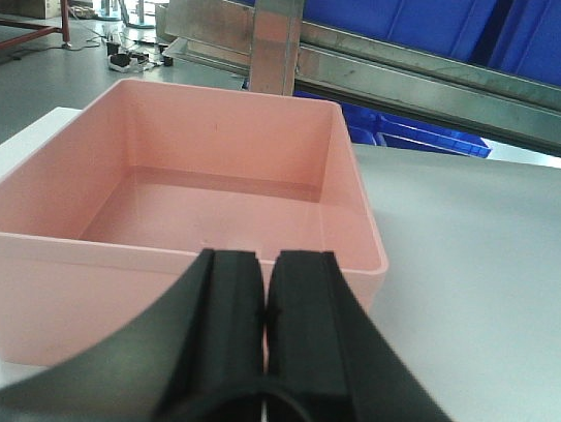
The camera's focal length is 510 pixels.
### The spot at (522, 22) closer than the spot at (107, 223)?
No

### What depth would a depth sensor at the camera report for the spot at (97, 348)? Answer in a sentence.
The camera is separated from the spot at (97, 348) by 2.9 inches.

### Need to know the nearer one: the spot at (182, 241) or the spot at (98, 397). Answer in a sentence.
Of the spot at (182, 241) and the spot at (98, 397), the camera is closer to the spot at (98, 397).

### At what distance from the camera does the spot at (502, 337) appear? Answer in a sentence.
The estimated depth of the spot at (502, 337) from the camera is 16.4 inches.

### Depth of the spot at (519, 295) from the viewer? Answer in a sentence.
The depth of the spot at (519, 295) is 18.5 inches.

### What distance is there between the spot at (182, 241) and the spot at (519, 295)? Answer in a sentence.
In the real scene, the spot at (182, 241) and the spot at (519, 295) are separated by 11.9 inches, point to point.

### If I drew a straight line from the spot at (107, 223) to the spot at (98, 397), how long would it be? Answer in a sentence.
The Euclidean distance from the spot at (107, 223) to the spot at (98, 397) measures 16.8 inches.

